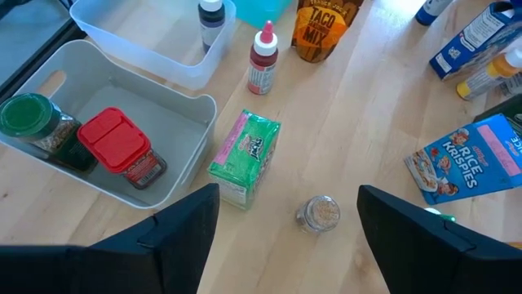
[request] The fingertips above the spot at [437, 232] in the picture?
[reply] Yes.
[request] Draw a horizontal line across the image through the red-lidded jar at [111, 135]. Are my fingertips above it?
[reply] No.
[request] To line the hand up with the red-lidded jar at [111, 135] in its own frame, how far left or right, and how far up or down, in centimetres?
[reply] In the tool frame, pointing the fingers straight at the red-lidded jar at [111, 135] calls for a shift of 16.1 cm to the left and 2.1 cm down.
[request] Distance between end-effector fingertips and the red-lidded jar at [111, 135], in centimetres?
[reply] Measured at the fingertips, my distance to the red-lidded jar at [111, 135] is 22.2 cm.
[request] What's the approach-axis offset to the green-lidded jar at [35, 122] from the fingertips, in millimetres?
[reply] Counting only the direction the gripper points, the green-lidded jar at [35, 122] is ahead of the jaw tips by 126 mm.
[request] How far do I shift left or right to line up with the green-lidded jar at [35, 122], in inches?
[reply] In the left-right direction, the green-lidded jar at [35, 122] is displaced from the claw by 8.3 in to the left.
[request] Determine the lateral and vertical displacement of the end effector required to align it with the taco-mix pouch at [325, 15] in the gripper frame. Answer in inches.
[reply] The sideways and vertical offset from the gripper's axis to the taco-mix pouch at [325, 15] is 2.8 in to the right and 4.1 in up.
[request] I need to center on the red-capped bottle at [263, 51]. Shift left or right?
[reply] With respect to the fingers, the red-capped bottle at [263, 51] is located on the left.
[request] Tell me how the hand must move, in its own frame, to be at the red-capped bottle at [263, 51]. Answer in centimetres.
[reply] In the gripper's own frame, the offset from the fingertips to the red-capped bottle at [263, 51] is 1.1 cm to the left, 5.7 cm up and 23.6 cm forward.
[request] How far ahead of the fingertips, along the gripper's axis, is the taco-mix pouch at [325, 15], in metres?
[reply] Projected onto the approach axis, the distance from the fingertips to the taco-mix pouch at [325, 15] comes to 0.296 m.
